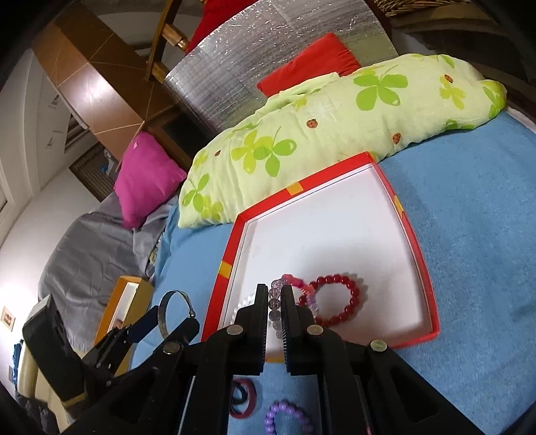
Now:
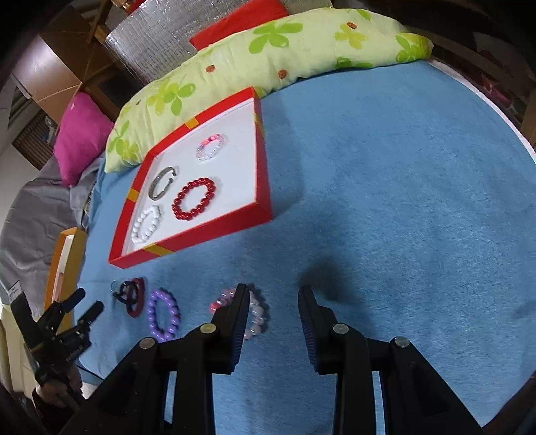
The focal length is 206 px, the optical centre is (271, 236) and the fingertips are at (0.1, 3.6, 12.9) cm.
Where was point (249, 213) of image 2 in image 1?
[417, 338]
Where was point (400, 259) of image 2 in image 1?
out of view
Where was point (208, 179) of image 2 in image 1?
[347, 277]
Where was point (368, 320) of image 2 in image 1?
out of view
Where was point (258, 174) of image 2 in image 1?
[424, 286]
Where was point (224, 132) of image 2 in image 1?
[345, 208]
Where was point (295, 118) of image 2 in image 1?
[430, 202]
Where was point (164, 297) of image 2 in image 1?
[294, 413]
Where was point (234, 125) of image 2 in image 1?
[354, 199]
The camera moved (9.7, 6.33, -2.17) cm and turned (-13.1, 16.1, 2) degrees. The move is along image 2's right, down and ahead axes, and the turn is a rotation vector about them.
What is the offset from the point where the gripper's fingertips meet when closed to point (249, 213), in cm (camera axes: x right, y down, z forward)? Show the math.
Match in image 1: (417, 338)
Lens distortion: too large to triangulate
Depth ≈ 17.1 cm
Right of the camera = (x - centre x) × depth / focal length = (249 - 271) × 17.1 / 206 = -1.8 cm
Down from the camera = (y - centre y) × depth / focal length = (213 - 236) × 17.1 / 206 = -1.9 cm
From the fingertips = (right, down, depth) - fingertips = (-1.8, -1.9, 17.1) - (0.1, 3.6, 12.9) = (-1.9, -5.5, 4.2) cm
Between the fingers? no
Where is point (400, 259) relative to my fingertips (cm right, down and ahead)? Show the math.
Match in image 1: out of view, so can't triangulate
Depth ≈ 12.4 cm
Right of the camera ≈ 9.1 cm
Down from the camera ≈ 1.7 cm
From the fingertips = (right, down, depth) - fingertips = (9.1, 1.7, 12.4) - (0.1, 3.6, 12.9) = (9.0, -1.9, -0.5) cm
Between the fingers? no
